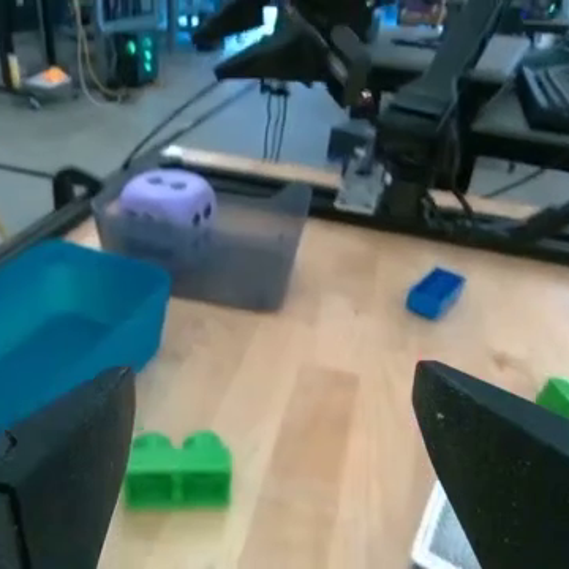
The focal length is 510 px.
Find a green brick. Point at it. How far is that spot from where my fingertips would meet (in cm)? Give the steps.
Where the fingertips would meet: at (271, 379), depth ≈ 11.0 cm
Green brick: at (177, 471), depth ≈ 29.0 cm
Forward = object depth - fingertip depth = 29.0 - 11.0 = 18.0 cm
Right of the fingertips ≈ -3.6 cm
Down from the fingertips ≈ 8.4 cm
Straight-line distance = √(forward² + right² + down²) = √(18.0² + (-3.6)² + 8.4²) = 20.2 cm
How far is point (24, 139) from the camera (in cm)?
344.2
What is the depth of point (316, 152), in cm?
323.2
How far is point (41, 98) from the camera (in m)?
4.160
